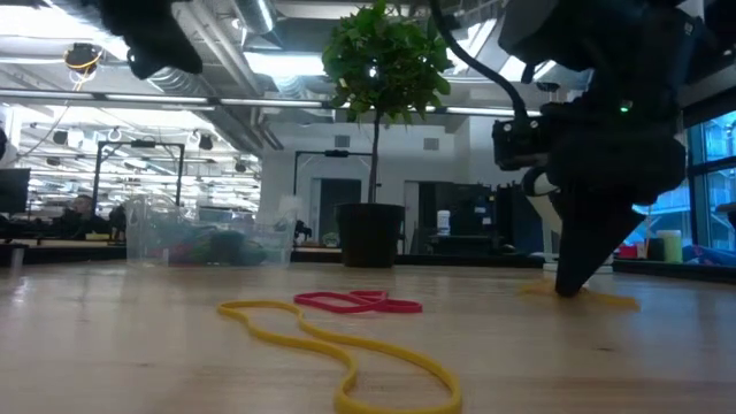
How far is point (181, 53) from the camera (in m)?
0.383
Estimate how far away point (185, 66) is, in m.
0.397
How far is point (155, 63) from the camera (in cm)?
46.7
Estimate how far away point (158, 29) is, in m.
0.376
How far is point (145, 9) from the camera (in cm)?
37.1
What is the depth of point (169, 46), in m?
0.378
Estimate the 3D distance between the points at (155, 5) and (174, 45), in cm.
4.2
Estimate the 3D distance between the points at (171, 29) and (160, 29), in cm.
1.0
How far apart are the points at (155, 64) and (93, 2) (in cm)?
9.6
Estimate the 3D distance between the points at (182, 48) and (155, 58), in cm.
3.9
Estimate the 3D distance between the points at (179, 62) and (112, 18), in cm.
7.8
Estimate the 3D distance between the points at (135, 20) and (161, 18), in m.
0.026
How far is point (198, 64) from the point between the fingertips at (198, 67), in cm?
0.6
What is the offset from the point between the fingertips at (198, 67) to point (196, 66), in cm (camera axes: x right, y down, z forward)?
0.1, 0.2, -0.7
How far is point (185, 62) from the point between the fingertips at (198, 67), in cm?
1.3
